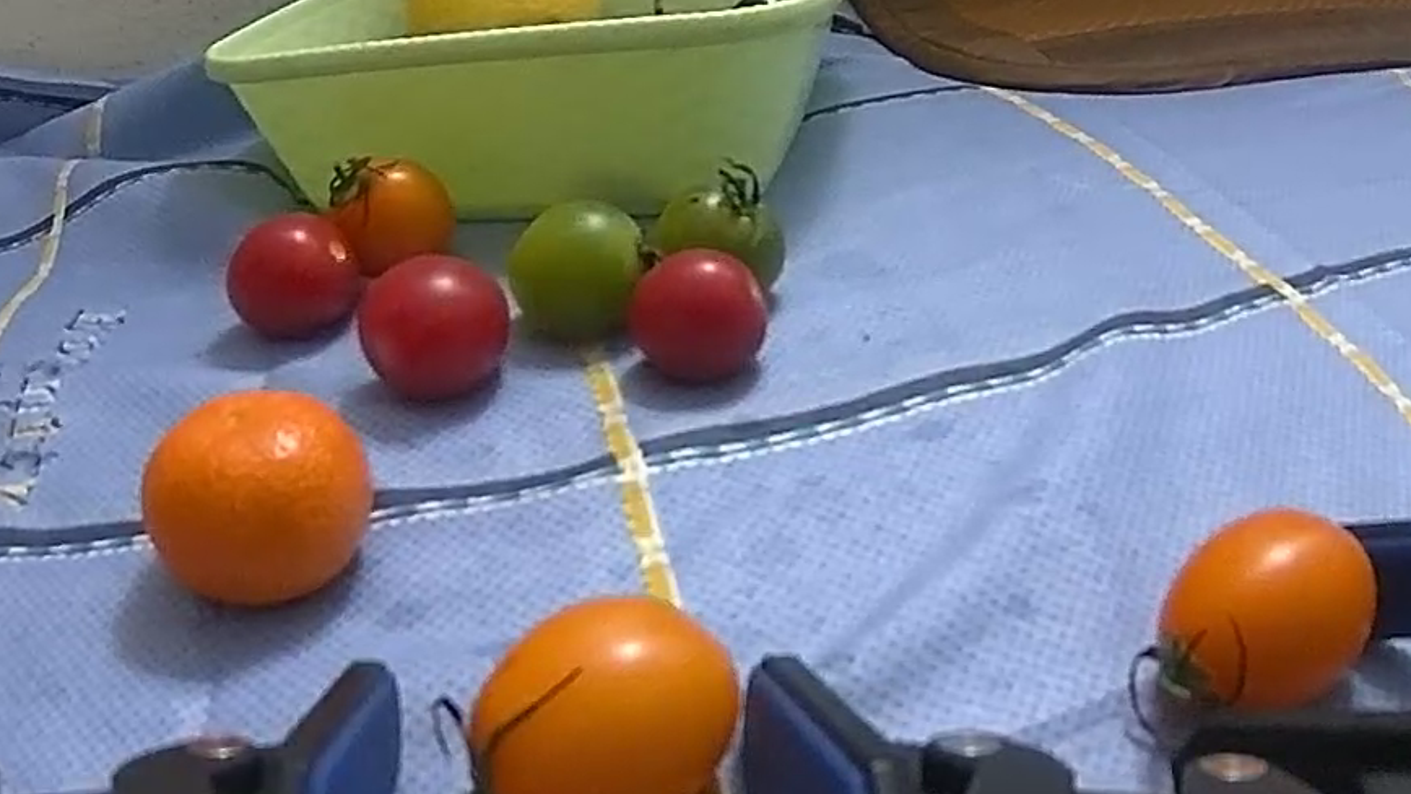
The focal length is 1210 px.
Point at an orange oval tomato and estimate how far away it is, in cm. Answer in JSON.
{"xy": [603, 719], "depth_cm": 13.2}
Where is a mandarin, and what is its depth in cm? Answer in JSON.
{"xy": [254, 497], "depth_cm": 17.1}
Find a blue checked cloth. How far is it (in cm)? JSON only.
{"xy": [1128, 301], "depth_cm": 24.0}
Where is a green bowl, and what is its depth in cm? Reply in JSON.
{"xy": [560, 106], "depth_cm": 27.3}
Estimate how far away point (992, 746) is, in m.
0.104
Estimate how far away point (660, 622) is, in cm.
13.9
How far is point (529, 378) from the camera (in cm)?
23.9
